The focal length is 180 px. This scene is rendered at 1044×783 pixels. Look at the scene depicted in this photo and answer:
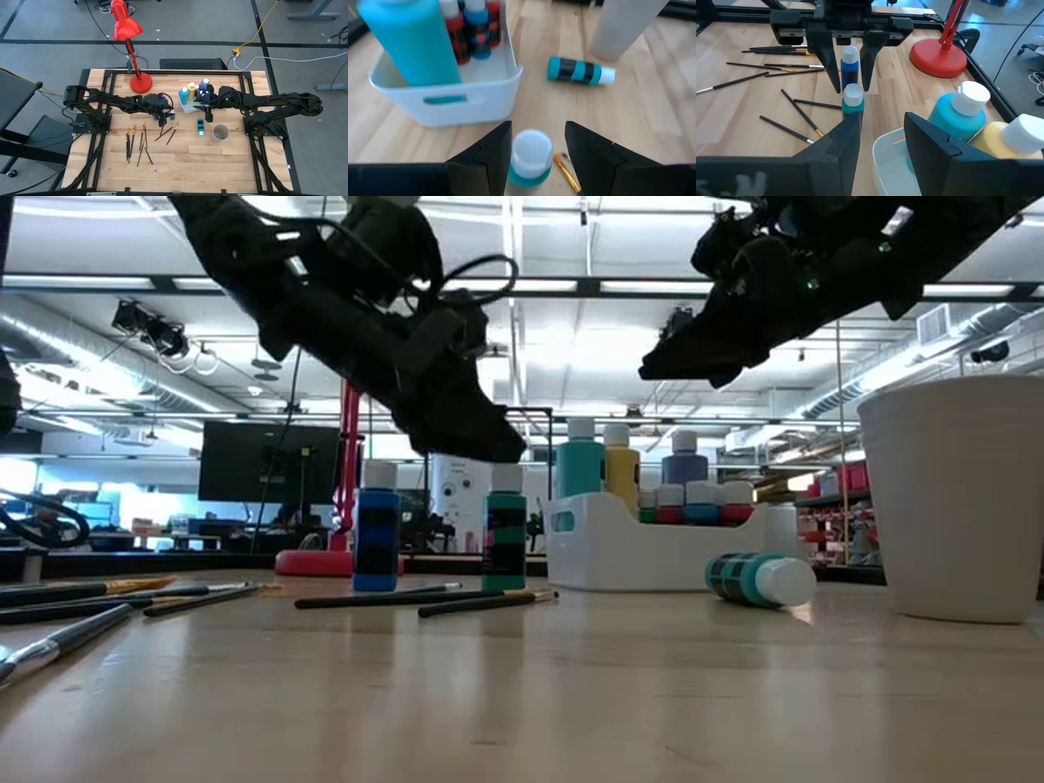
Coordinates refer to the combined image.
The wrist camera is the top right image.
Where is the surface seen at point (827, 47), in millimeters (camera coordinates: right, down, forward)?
(-51, -64, 218)

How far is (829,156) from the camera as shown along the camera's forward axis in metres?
0.057

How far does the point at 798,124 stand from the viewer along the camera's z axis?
31.3 cm

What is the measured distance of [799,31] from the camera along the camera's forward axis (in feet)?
0.720

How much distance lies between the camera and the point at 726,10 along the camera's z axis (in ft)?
1.763

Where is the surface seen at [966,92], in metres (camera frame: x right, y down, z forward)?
(0.091, -0.006, 0.163)

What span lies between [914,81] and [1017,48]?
2800mm

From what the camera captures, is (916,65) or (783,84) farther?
(916,65)

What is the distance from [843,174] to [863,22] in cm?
21.3

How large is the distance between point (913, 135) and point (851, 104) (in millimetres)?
164

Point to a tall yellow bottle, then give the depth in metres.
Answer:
(1017, 144), 0.142 metres

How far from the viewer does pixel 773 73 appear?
0.397m

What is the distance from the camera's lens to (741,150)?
272mm

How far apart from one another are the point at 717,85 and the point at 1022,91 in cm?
232.0

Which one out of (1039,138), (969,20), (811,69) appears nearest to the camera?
(1039,138)

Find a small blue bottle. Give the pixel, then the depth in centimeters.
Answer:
(849, 66), 32.0 centimeters

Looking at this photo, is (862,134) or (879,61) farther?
(879,61)

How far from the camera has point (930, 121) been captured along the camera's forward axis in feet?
0.682

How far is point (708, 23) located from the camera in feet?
1.681
